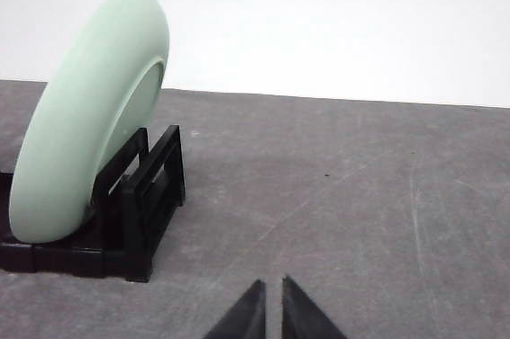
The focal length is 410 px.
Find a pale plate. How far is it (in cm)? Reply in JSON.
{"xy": [100, 95], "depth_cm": 22.8}
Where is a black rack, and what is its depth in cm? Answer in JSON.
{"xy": [134, 205], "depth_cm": 27.2}
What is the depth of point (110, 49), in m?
0.227
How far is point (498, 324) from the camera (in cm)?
28.3
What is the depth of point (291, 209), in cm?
39.8
